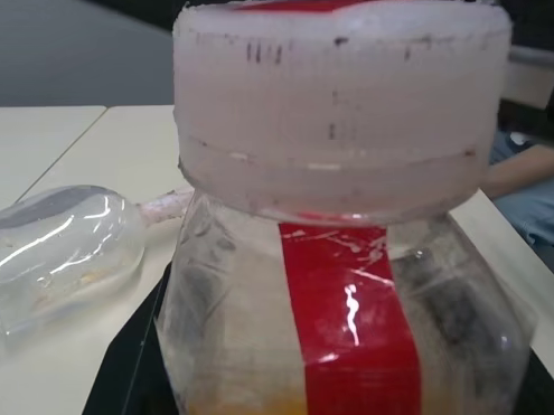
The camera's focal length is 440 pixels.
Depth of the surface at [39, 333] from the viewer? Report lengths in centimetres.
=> Its depth is about 23.7 cm.
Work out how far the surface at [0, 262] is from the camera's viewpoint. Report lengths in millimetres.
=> Depth: 209 mm.
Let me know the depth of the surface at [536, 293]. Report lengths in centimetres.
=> It's 27.4 cm away.
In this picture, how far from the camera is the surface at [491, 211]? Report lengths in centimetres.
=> About 35.8 cm.
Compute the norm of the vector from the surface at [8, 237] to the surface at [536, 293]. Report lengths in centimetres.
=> Roughly 30.2 cm.
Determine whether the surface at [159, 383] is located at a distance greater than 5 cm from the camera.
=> yes
